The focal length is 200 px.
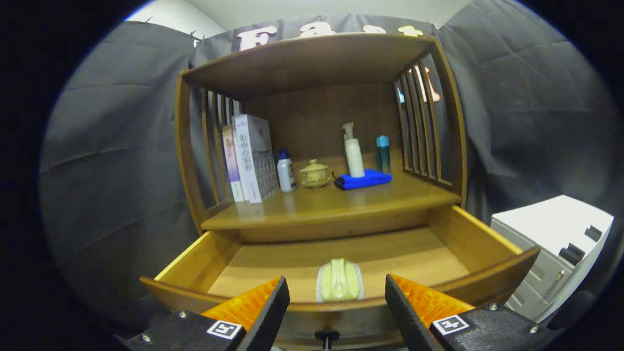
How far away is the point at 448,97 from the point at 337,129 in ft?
1.30

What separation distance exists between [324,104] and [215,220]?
1.680 ft

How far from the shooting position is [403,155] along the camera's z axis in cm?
63.2

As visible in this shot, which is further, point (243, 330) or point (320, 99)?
point (320, 99)

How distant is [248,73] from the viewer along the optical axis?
427mm

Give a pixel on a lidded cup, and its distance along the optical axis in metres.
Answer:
[315, 173], 0.552 metres

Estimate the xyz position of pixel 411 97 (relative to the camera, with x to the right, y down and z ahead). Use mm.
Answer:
(265, -254, 474)

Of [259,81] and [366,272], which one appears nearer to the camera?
[366,272]

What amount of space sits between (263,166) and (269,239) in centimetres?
22.1

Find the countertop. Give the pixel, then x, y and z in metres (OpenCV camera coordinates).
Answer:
[327,207], at (0.029, 0.070, 0.384)

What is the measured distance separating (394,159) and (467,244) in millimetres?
445

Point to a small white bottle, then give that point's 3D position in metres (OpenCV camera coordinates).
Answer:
(284, 172), at (-0.073, -0.011, 0.549)

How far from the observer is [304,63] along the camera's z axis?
0.41 m

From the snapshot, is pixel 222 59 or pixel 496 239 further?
pixel 222 59

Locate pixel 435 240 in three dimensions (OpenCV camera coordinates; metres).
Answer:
(0.260, 0.154, 0.353)

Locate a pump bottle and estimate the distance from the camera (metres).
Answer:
(354, 149), 0.572 metres

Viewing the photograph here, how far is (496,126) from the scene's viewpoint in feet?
2.28

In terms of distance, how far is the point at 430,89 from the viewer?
0.38m

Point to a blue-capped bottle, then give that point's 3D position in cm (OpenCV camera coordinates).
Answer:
(384, 152), at (20.5, -7.8, 55.5)

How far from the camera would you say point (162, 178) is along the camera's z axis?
2.492ft

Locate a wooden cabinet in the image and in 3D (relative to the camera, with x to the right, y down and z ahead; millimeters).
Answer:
[320, 149], at (26, -100, 662)

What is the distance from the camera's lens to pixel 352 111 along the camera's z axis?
2.084 feet

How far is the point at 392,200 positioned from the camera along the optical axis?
0.37 meters
